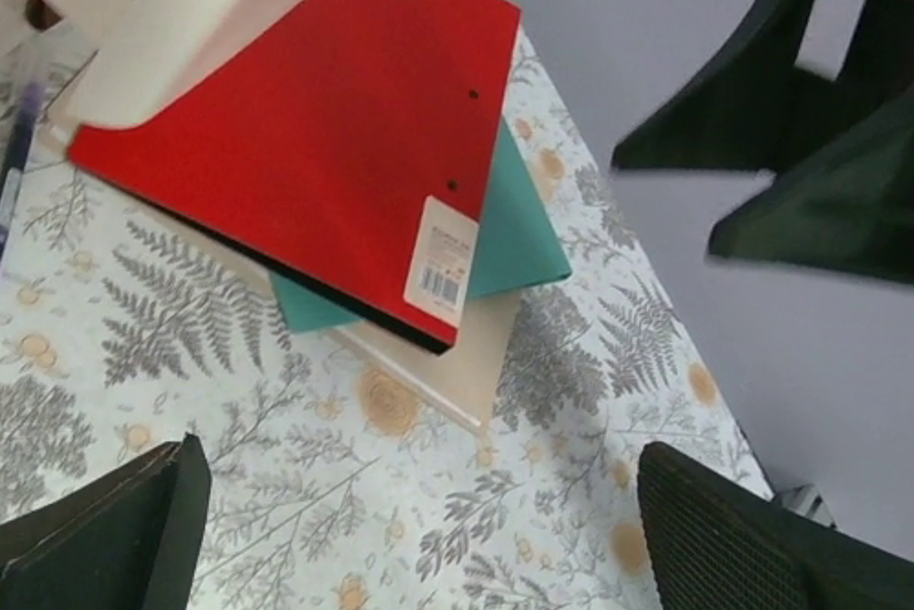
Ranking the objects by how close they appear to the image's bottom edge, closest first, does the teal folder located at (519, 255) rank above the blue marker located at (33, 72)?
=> Yes.
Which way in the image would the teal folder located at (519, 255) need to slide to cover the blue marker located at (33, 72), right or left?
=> Left.
